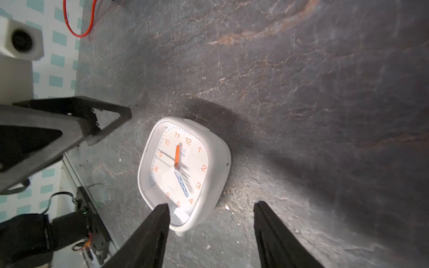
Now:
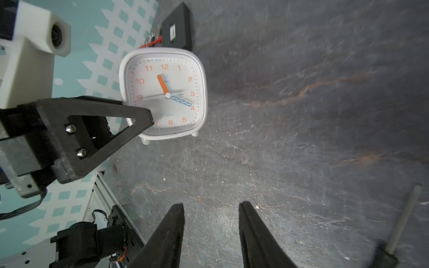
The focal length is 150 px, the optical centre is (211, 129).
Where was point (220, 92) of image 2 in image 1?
[177, 27]
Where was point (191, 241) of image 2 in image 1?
hidden
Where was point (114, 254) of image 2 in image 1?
[80, 241]
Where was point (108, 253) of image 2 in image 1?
[66, 244]
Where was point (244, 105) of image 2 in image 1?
[211, 44]
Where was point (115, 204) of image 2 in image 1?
[81, 185]
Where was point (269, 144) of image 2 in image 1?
[248, 110]
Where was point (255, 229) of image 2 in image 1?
on the gripper
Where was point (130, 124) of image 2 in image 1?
moved
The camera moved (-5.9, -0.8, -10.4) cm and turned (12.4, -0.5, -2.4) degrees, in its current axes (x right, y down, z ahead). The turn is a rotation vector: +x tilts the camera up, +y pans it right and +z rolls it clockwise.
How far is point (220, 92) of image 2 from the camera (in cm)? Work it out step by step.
Match in image 1: (177, 27)
Lens distortion: small, but non-square pixels can throw off triangulation
Depth by eye ~ 32.8 cm
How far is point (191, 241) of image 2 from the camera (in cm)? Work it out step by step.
Match in image 1: hidden, so can't triangulate
Depth by eye ~ 29.7 cm
